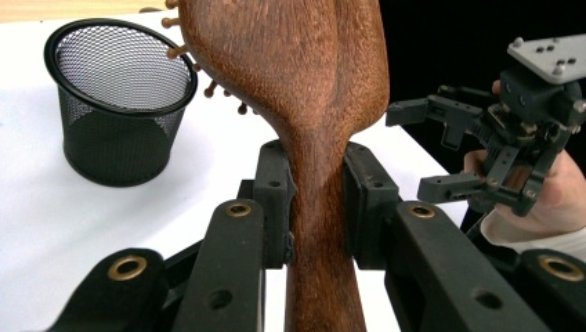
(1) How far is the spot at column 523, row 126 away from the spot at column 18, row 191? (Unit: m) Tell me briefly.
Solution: roughly 0.380 m
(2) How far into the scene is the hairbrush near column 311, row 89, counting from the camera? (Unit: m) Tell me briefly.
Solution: Depth: 0.085 m.
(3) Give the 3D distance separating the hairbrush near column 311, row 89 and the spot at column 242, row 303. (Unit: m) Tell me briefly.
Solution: Looks like 0.060 m.
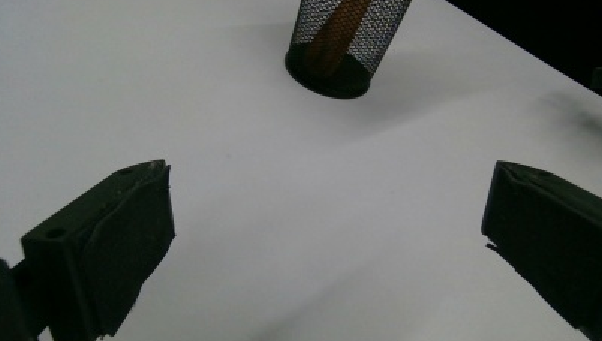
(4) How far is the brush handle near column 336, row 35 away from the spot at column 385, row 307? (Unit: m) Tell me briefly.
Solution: roughly 0.190 m
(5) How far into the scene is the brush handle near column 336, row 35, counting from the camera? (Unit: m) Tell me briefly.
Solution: Depth: 0.243 m.
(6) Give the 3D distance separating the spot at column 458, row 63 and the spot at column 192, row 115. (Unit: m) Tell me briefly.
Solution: Looks like 0.354 m.
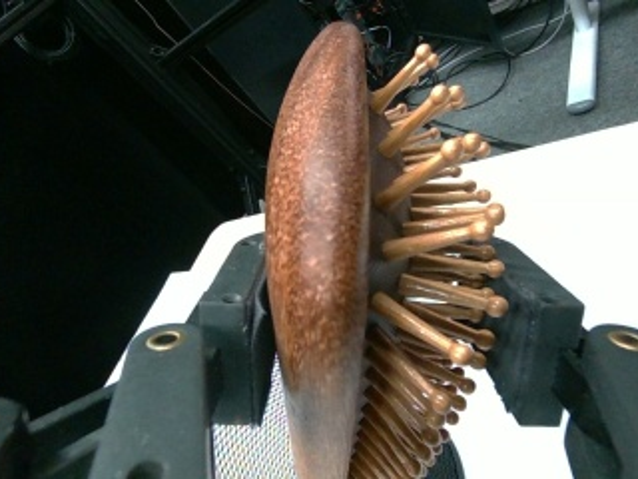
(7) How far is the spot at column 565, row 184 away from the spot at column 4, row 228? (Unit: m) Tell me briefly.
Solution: roughly 1.210 m
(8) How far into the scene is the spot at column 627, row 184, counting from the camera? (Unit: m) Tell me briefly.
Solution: Depth: 0.269 m.
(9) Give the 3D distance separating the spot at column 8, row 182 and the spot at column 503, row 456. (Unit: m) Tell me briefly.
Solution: Looks like 1.242 m.
